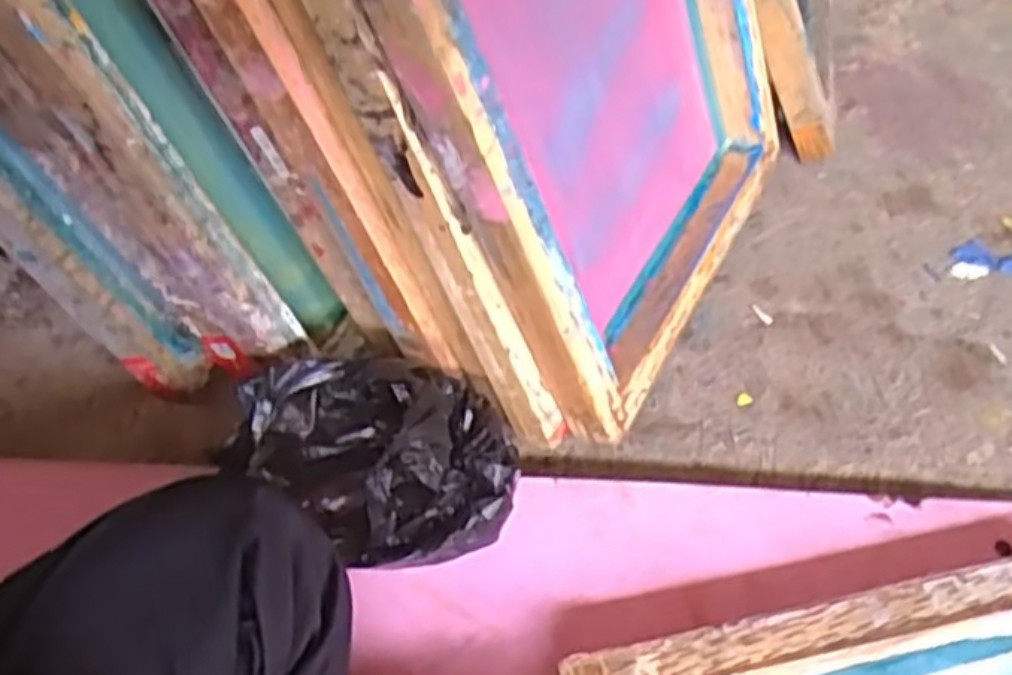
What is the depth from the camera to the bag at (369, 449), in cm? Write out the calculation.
Opposite edges: (218, 460), (518, 460)
Actual span across the line of sight ≈ 21.6 cm
Span in pixels = 518 − 218 = 300 px
Focal length ≈ 950 px
Depth = focal length × actual span / span in pixels = 950 × 21.6 / 300 = 68.4 cm
